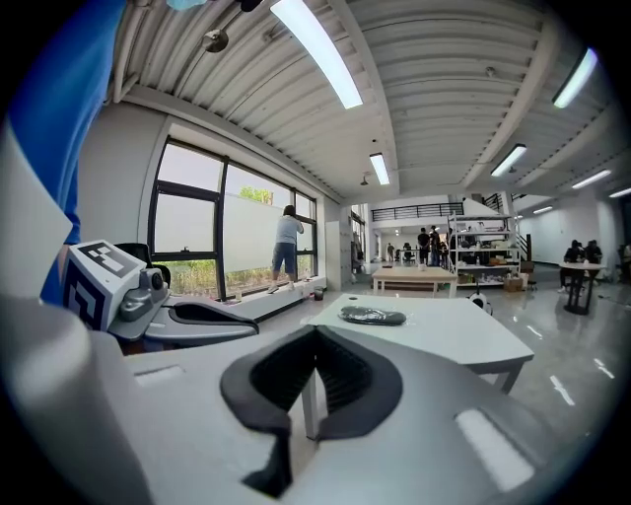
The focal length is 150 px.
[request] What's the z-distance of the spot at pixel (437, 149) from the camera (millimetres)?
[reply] 2016 millimetres, roughly.
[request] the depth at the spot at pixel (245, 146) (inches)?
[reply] It's roughly 75.2 inches from the lens.
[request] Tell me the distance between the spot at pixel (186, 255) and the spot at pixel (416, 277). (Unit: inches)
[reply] Close to 114.0 inches.
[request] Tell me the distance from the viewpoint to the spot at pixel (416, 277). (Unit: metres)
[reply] That's 1.524 metres.
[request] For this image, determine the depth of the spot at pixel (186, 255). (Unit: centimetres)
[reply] The spot at pixel (186, 255) sits about 160.3 centimetres away.
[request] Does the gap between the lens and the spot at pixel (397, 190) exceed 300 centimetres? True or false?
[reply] true
